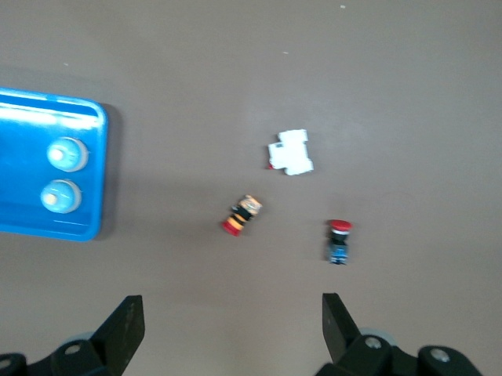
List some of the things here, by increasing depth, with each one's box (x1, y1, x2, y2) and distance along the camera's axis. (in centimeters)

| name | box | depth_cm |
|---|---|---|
| small toy figure | [268, 129, 314, 175] | 53.5 |
| blue round cap | [47, 137, 88, 172] | 53.9 |
| blue round cap | [41, 180, 82, 214] | 55.2 |
| small toy figure | [327, 219, 352, 265] | 55.6 |
| small toy figure | [222, 195, 262, 237] | 55.6 |
| blue plastic tray | [0, 88, 107, 241] | 57.0 |

